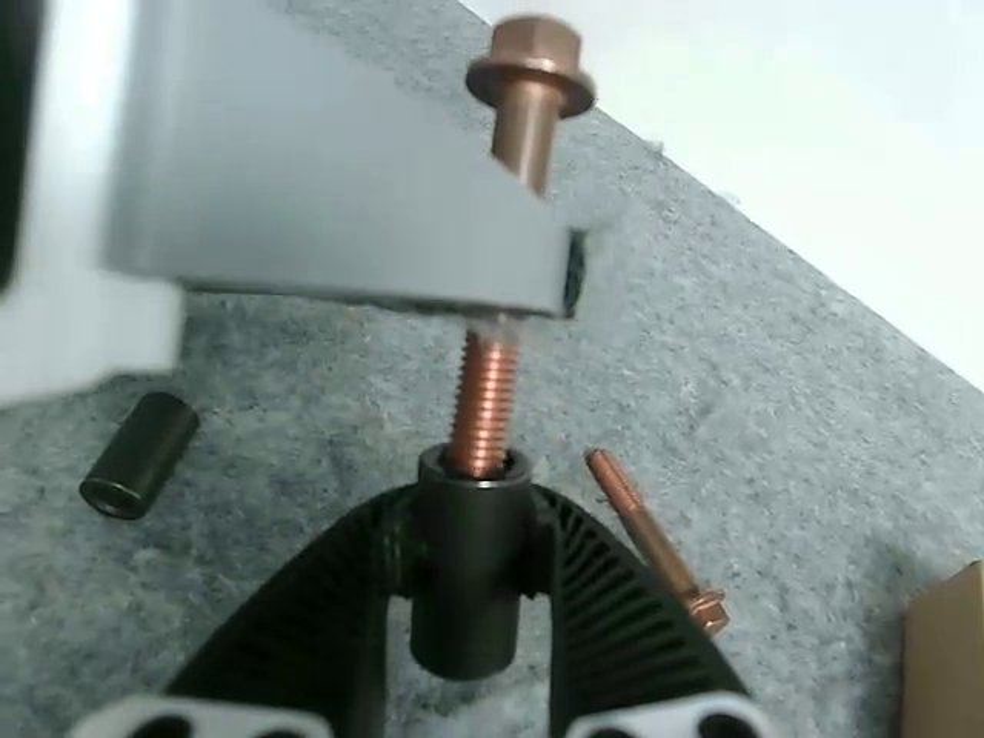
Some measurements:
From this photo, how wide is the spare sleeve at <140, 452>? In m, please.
0.02 m
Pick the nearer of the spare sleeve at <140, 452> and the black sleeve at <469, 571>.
the black sleeve
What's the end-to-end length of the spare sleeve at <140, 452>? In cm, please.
4 cm
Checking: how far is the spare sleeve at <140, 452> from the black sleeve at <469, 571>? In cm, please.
12 cm
